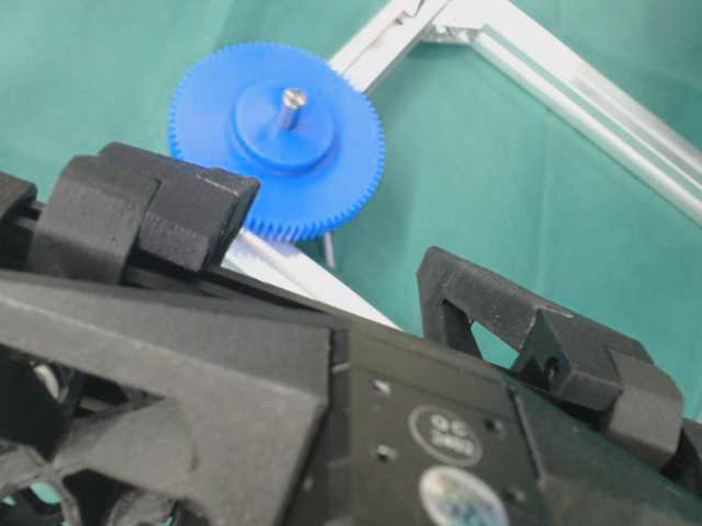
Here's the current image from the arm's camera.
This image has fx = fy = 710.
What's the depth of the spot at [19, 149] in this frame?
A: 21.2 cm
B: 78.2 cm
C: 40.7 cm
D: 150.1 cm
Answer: C: 40.7 cm
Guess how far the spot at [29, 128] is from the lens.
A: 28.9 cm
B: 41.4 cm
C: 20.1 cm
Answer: B: 41.4 cm
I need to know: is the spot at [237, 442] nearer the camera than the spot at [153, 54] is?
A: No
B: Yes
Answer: B: Yes
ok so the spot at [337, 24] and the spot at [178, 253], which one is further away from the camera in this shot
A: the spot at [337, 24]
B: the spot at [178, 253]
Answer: A: the spot at [337, 24]
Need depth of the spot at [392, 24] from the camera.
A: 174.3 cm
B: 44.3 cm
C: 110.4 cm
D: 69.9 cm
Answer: B: 44.3 cm
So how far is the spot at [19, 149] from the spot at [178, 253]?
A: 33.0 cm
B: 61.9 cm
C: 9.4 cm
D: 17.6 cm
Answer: A: 33.0 cm
